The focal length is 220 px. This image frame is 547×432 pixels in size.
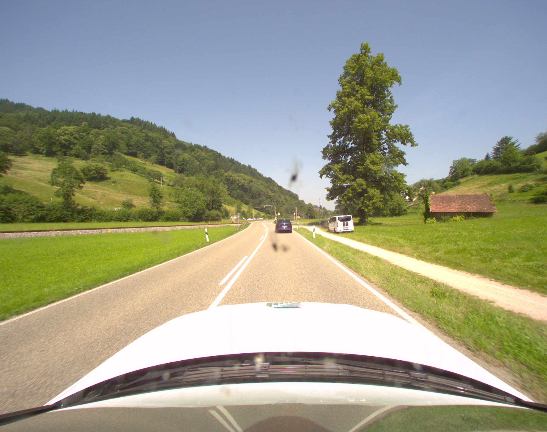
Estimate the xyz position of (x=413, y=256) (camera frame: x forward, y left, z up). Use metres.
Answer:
(8.79, -5.82, -1.65)

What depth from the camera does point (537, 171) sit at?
7216cm

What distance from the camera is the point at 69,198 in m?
55.0

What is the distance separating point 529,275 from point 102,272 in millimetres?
12823

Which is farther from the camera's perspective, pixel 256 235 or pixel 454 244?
pixel 256 235

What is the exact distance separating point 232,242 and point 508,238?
15.4m

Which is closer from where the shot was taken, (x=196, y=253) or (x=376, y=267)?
(x=376, y=267)

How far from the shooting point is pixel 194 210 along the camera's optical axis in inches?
2897

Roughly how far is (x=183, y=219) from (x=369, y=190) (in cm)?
6414

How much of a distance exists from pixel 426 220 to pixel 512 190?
5607 cm

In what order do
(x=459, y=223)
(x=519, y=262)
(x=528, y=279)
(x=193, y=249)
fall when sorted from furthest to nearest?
1. (x=459, y=223)
2. (x=193, y=249)
3. (x=519, y=262)
4. (x=528, y=279)

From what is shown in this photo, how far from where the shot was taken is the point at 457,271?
6260 millimetres

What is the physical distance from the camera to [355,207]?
110 feet

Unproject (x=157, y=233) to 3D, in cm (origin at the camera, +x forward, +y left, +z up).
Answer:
(3087, 1608, -236)

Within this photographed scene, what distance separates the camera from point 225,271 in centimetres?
678

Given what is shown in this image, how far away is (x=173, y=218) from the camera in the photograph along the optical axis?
72.9 m

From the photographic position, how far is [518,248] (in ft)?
25.6

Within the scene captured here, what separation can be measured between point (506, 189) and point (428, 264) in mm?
89270

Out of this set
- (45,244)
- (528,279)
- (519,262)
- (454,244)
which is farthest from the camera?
(45,244)

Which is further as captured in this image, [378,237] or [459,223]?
[459,223]

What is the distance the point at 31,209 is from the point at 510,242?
7392 cm

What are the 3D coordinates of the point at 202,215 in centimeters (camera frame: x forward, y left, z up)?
(7986, 2551, 33)

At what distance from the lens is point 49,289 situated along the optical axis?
6030mm
